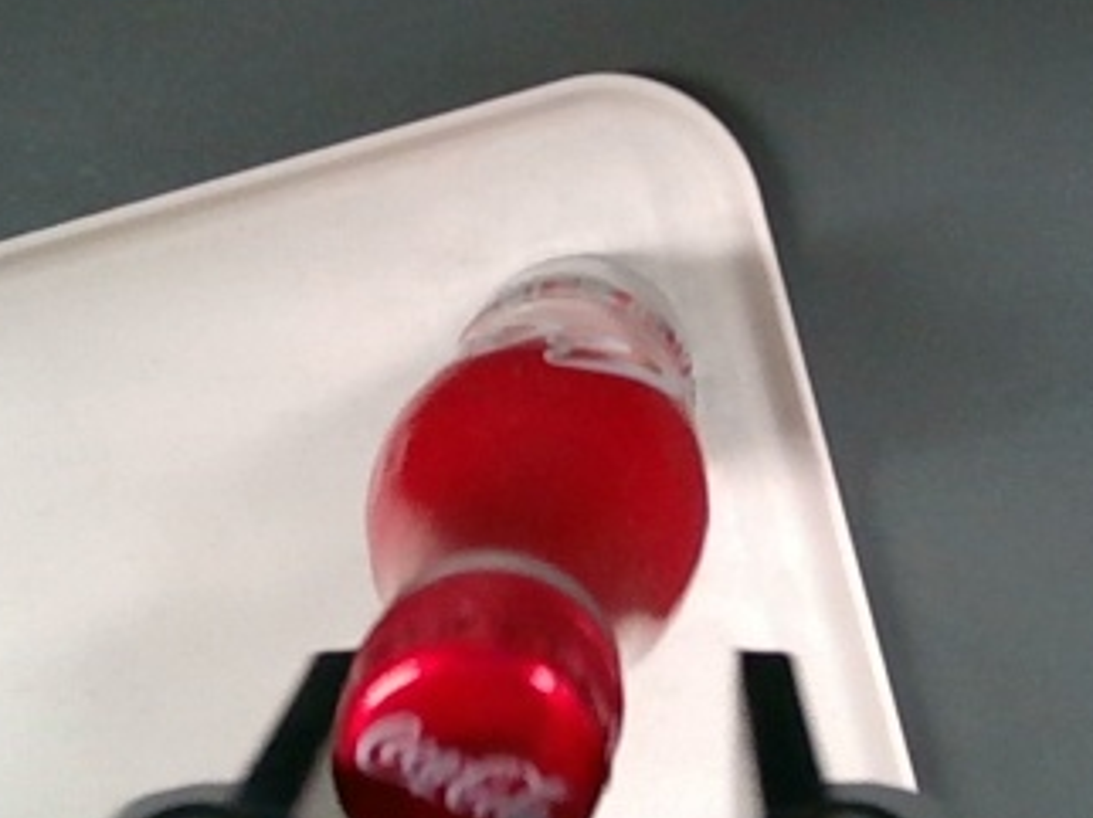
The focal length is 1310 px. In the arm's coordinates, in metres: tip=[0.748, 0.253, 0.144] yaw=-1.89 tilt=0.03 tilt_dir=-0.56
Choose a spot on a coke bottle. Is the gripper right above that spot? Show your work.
Coke bottle: pixel (480, 765)
Going straight down, the gripper lands at: (534, 722)
Error right in the picture ≈ -0.003 m
Error up in the picture ≈ 0.009 m (measured parallel to the ground, though from here the point appears below the landing spot)
Picture right, in the arm's axes = (cos(yaw), sin(yaw)) = (cos(-1.89), sin(-1.89)) = (-0.314, -0.949)
Picture up, in the arm's axes = (-sin(yaw), cos(yaw)) = (0.949, -0.314)
Move = error right × picture right + error up × picture up = -0.003 × (-0.314, -0.949) + 0.009 × (0.949, -0.314) = (0.009, 0.000) m
Goal = tip + move = (0.748, 0.253) + (0.009, 0.000) = (0.757, 0.253) m
Length of the move = √(0.009² + 0.000²) = 0.009 m
Lined up (within 0.02 m)? 0.009 < 0.02, so yes
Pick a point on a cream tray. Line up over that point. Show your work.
Cream tray: pixel (25, 476)
Going straight down, the gripper lands at: (534, 722)
Error right in the picture ≈ -0.127 m
Error up in the picture ≈ -0.007 m (measured parallel to the ground, though from here the point appears above the landing spot)
Picture right, in the arm's axes = (cos(yaw), sin(yaw)) = (cos(-1.89), sin(-1.89)) = (-0.314, -0.949)
Picture up, in the arm's axes = (-sin(yaw), cos(yaw)) = (0.949, -0.314)
Move = error right × picture right + error up × picture up = -0.127 × (-0.314, -0.949) + (-0.007) × (0.949, -0.314) = (0.033, 0.123) m
Goal = tip + move = (0.748, 0.253) + (0.033, 0.123) = (0.781, 0.376) m
Length of the move = √(0.033² + 0.123²) = 0.127 m
Lined up already (within 0.02 m)? 0.127 ≥ 0.02, so no
